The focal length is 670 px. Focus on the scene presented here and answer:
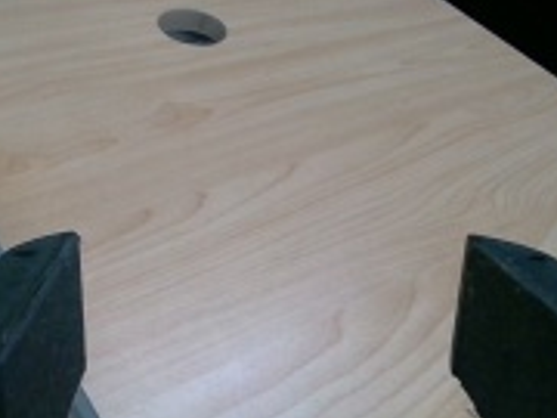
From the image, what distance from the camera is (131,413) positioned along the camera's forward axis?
0.257m

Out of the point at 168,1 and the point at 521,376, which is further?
the point at 168,1

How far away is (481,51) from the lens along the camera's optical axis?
55.5 cm

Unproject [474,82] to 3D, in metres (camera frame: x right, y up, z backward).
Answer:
(0.142, 0.093, -0.517)

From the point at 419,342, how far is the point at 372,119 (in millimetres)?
175

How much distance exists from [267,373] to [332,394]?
2.9 cm

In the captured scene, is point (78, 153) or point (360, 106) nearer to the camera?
point (78, 153)

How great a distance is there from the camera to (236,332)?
0.978ft

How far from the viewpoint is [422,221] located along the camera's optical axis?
0.387 m

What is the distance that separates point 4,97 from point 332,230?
200 mm

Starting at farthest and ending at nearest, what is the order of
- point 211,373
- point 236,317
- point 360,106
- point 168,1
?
point 168,1 → point 360,106 → point 236,317 → point 211,373

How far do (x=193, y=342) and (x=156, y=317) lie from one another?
2.0 centimetres

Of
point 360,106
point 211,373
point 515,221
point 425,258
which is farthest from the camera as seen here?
point 360,106

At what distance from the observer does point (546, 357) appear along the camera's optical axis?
0.083m

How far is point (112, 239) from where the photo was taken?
0.319 meters

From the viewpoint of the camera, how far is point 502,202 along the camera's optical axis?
1.373 ft

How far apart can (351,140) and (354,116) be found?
0.027 metres

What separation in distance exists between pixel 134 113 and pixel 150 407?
0.631 ft

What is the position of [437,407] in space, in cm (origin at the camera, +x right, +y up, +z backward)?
(6.9, -8.7, -29.8)

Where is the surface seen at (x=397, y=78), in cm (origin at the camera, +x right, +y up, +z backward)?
(8.3, 9.1, -49.3)

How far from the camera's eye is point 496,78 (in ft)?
1.730

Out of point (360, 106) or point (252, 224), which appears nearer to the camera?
point (252, 224)

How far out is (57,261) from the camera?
0.090m
